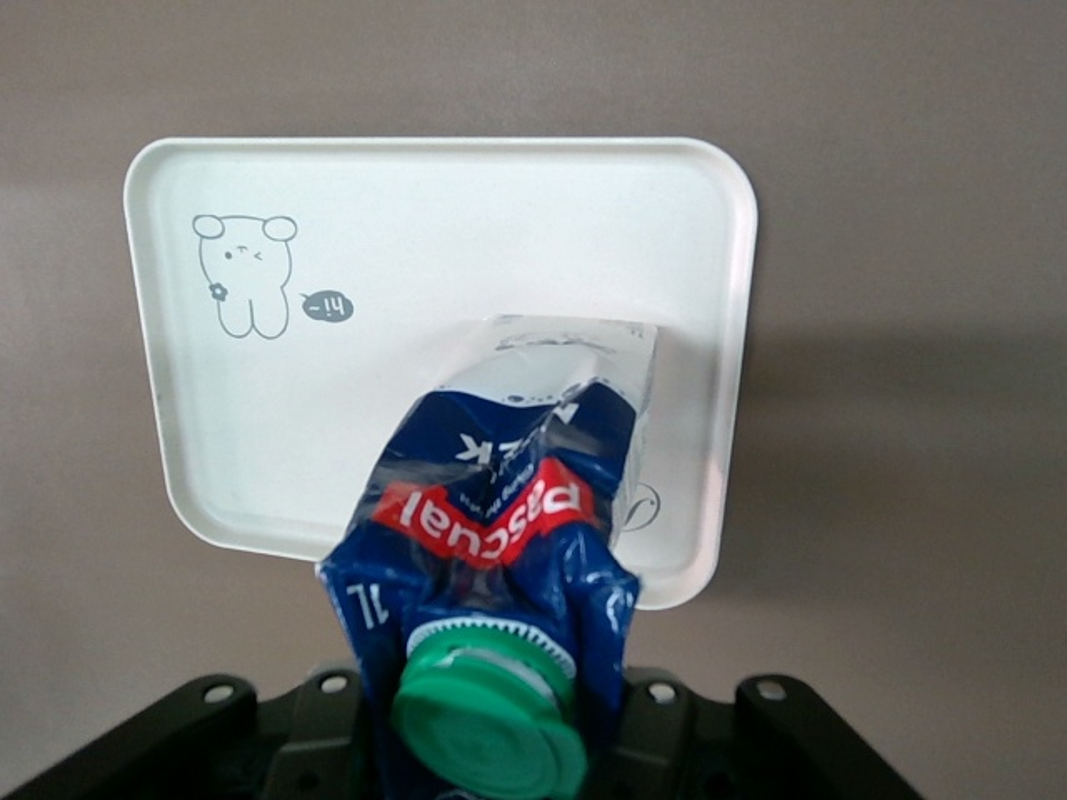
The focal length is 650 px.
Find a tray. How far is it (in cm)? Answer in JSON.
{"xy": [500, 232], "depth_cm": 30.0}
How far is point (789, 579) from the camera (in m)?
0.316
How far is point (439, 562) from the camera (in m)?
0.124
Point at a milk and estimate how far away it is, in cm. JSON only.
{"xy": [500, 500], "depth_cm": 14.0}
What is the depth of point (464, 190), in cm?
29.8
